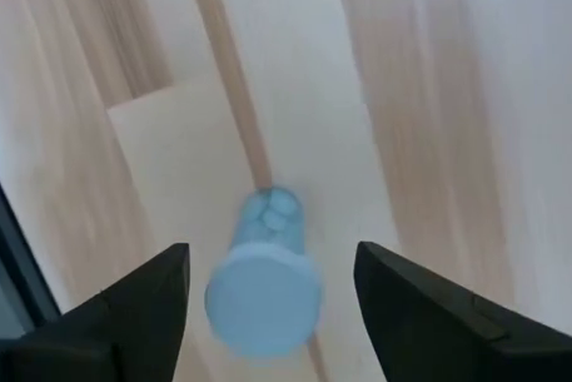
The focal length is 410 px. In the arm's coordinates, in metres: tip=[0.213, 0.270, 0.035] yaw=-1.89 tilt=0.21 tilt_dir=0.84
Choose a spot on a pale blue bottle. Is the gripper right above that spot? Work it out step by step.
Pale blue bottle: pixel (265, 282)
Where the gripper would land: (275, 262)
Error right in the picture ~ 0.000 m
Error up in the picture ~ 0.004 m
Picture right, in the arm's axes = (cos(yaw), sin(yaw)) = (cos(-1.89), sin(-1.89)) = (-0.314, -0.949)
Picture up, in the arm's axes = (-sin(yaw), cos(yaw)) = (0.949, -0.314)
Move = error right * picture right + error up * picture up = 0.000 * (-0.314, -0.949) + 0.004 * (0.949, -0.314) = (0.004, -0.001) m
Target = tip + move = (0.213, 0.270) + (0.004, -0.001) = (0.217, 0.269) m
Length of the move = sqrt(0.004**2 + (-0.001)**2) = 0.004 m
Lined up (within 0.02 m)? 0.004 < 0.02, so yes
